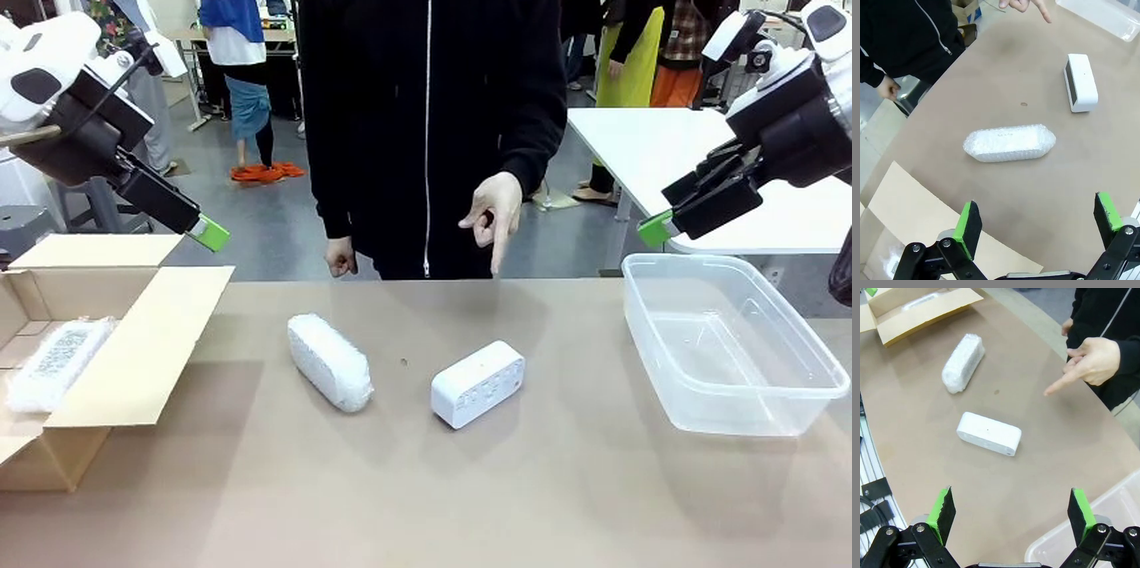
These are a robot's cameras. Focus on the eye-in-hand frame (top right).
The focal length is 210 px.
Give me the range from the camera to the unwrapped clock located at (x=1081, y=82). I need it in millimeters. 442 mm
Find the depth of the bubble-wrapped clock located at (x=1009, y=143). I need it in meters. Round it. 0.40 m
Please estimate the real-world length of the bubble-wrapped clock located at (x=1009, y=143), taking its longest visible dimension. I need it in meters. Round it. 0.18 m
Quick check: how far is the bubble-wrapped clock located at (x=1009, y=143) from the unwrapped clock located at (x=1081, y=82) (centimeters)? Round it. 21 cm
